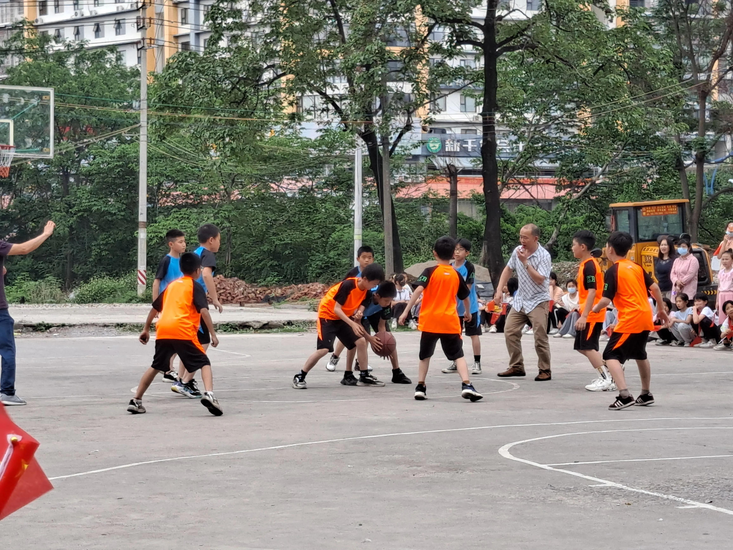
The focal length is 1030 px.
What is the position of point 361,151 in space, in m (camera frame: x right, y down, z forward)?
(-0.15, -3.97, 33.03)

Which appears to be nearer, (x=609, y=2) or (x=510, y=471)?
(x=510, y=471)

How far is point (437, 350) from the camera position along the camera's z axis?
18.2 m

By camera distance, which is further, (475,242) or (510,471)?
(475,242)

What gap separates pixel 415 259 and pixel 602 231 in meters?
8.27

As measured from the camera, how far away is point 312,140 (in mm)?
46812

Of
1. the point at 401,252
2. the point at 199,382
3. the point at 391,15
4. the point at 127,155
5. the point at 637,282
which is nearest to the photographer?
the point at 637,282

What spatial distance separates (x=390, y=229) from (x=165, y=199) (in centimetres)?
2030

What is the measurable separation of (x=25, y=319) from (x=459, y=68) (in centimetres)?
1545

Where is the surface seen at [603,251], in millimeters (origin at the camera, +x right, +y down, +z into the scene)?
(5806, -582, 25328)

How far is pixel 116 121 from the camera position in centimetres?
5094

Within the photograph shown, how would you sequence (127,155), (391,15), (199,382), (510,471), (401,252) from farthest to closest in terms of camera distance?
1. (127,155)
2. (401,252)
3. (391,15)
4. (199,382)
5. (510,471)

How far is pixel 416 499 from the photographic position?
245 inches

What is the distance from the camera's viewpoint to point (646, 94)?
35312 millimetres

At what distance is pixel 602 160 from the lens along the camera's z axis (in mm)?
42781

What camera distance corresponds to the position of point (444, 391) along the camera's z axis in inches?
481

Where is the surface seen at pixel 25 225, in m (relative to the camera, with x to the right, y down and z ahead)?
(-16.48, -2.40, 49.91)

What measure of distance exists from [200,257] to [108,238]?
38.2 metres

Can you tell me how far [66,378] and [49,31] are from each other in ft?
232

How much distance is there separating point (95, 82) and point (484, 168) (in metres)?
27.1

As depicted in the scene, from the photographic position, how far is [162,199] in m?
48.8

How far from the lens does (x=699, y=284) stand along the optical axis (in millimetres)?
23484

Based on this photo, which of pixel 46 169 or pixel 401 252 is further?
pixel 46 169
